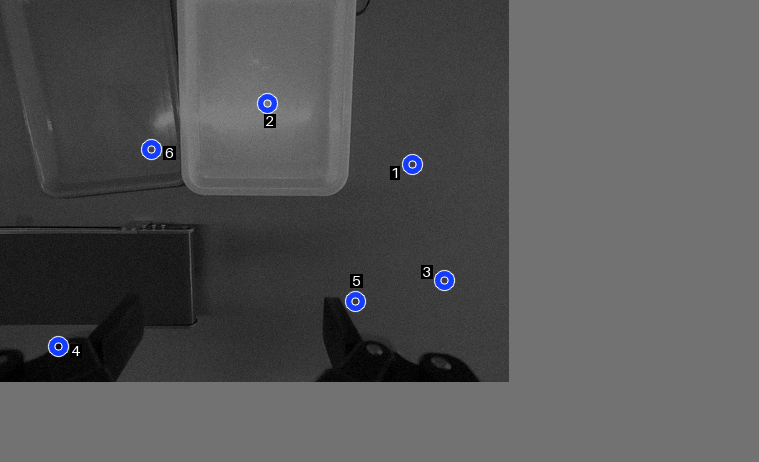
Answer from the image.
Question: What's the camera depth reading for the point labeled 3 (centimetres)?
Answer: 54.5

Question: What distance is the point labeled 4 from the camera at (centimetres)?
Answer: 10.4

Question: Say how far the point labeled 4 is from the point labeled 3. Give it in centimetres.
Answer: 60.7

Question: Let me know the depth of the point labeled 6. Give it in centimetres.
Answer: 51.1

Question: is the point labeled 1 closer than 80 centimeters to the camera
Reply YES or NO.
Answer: YES

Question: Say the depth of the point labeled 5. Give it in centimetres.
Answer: 55.1

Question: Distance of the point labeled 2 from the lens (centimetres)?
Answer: 49.9

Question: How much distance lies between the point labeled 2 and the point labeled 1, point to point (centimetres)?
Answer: 26.3

